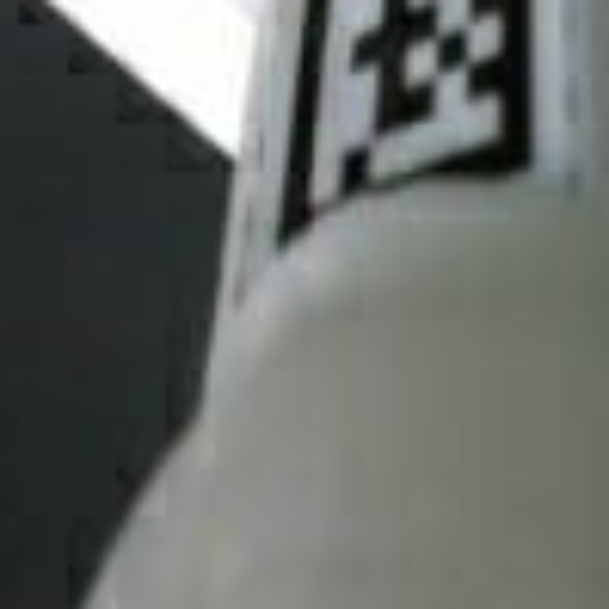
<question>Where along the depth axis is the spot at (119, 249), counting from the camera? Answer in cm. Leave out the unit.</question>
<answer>23.1</answer>
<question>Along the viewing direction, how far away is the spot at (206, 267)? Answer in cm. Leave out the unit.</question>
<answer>23.0</answer>
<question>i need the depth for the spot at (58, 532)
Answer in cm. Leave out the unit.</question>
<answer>27.2</answer>
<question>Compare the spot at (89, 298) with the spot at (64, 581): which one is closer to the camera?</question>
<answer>spot at (89, 298)</answer>
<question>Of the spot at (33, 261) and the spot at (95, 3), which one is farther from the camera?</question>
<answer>spot at (33, 261)</answer>
